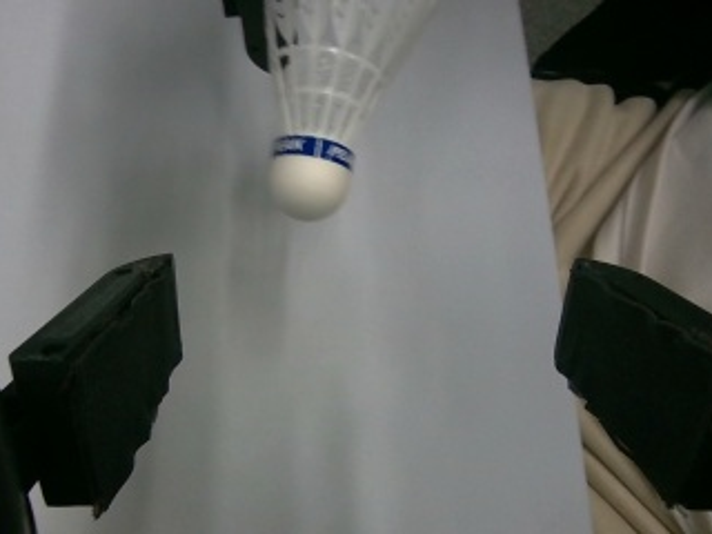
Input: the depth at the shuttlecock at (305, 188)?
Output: Looking through the camera, the shuttlecock at (305, 188) is about 14.3 cm away.
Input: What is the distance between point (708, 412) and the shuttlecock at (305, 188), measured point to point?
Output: The 3D distance between point (708, 412) and the shuttlecock at (305, 188) comes to 10.7 cm.
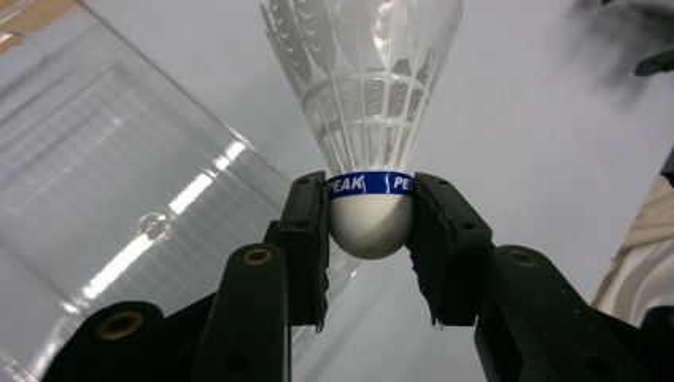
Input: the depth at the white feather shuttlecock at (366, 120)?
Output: Looking through the camera, the white feather shuttlecock at (366, 120) is about 9.0 cm away.
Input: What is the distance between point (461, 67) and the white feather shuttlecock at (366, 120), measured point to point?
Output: The 3D distance between point (461, 67) and the white feather shuttlecock at (366, 120) comes to 28.7 cm.
